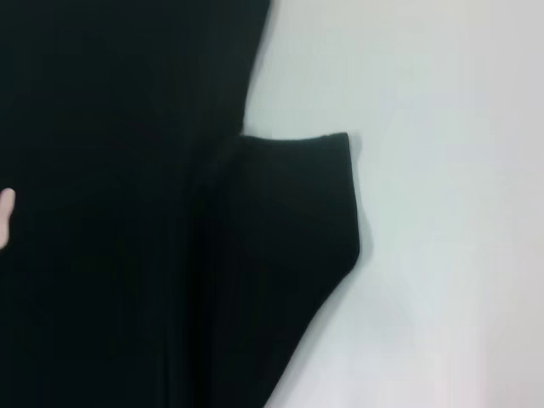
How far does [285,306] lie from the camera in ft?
0.940

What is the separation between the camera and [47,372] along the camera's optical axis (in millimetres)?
313

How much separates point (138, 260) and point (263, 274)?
8.4 cm

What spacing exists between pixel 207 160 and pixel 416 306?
0.158 meters

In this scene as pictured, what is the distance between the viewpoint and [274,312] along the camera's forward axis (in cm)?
28.7

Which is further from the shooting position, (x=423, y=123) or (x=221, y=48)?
(x=221, y=48)

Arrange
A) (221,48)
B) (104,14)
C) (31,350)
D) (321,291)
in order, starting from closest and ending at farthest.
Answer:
(321,291)
(31,350)
(221,48)
(104,14)

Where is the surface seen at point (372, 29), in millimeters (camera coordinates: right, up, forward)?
(63, 116, 342)

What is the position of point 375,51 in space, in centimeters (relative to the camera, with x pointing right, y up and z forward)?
(6.4, 10.0, 33.5)

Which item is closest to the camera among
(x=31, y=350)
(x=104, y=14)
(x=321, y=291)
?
(x=321, y=291)

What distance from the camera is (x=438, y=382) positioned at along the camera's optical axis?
252 millimetres

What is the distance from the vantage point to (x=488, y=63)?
30.9 cm

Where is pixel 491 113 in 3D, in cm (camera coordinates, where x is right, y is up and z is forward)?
(12.2, 5.2, 29.6)

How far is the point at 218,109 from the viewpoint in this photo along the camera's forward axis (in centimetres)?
35.0

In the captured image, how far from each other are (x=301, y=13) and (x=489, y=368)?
25.7 cm

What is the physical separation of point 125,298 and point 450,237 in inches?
7.62

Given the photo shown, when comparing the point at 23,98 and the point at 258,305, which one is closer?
the point at 258,305

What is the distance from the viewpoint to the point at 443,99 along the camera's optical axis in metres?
0.308

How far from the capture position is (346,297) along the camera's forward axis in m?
0.280

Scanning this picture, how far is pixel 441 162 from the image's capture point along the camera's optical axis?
11.55 inches

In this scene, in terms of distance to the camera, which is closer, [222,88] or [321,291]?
[321,291]

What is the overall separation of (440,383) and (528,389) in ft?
0.127

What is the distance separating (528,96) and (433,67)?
0.186 feet
